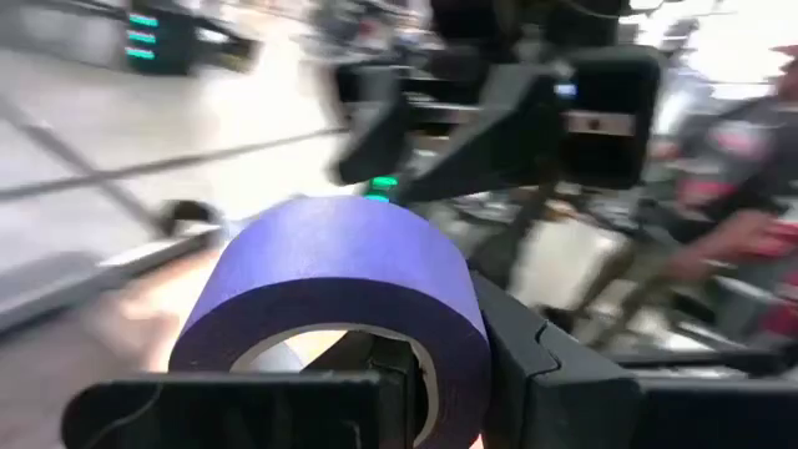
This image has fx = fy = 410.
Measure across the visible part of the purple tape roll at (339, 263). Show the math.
True size ≈ 5.2 cm
Edges: (216, 267), (488, 351)
Size in the image = √((488 - 216)² + (351 - 267)²) = 285 px
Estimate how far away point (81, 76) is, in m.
2.920
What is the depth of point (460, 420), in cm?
7.7
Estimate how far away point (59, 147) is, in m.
2.186
